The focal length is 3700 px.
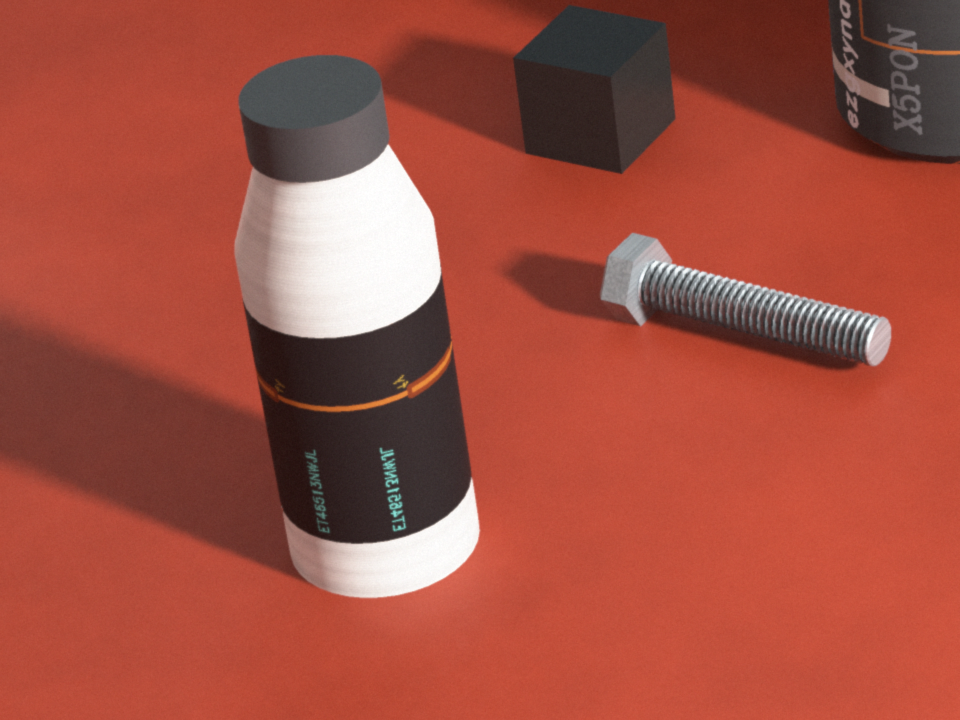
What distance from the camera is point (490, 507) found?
83.8 centimetres

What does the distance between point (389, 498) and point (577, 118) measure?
178mm

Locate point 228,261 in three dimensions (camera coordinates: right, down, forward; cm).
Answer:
(-6.4, -2.5, 93.8)

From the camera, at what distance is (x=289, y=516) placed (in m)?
0.817

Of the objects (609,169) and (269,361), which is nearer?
(269,361)

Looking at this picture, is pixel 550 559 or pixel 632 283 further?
pixel 632 283

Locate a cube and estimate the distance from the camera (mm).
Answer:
[595,88], 939 mm

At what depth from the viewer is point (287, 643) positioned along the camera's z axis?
80.6 centimetres

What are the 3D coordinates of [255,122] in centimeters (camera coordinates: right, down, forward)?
(-4.6, -4.9, 76.1)

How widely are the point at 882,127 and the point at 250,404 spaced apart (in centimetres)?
17.7

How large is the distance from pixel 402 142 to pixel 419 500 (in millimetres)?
193

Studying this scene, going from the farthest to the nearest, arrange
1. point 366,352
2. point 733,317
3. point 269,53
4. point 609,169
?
1. point 269,53
2. point 609,169
3. point 733,317
4. point 366,352

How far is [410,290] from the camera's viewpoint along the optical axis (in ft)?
2.555

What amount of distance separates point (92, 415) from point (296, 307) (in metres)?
0.128

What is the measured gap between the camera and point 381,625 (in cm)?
80.8

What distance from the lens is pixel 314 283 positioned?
0.770 meters

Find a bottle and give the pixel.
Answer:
(350, 336)

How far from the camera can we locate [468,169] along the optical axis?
96.1 cm

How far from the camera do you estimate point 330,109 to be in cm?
76.1
